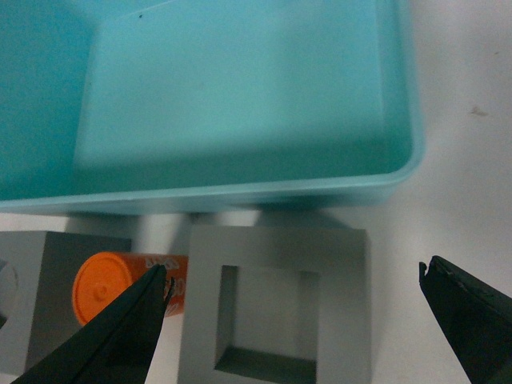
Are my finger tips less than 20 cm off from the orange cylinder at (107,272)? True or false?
True
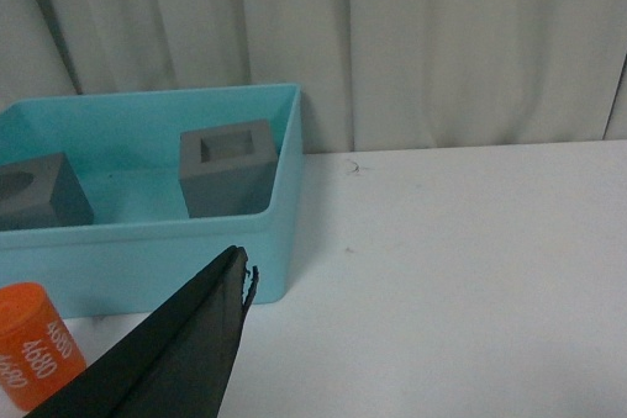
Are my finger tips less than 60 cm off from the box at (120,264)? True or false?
True
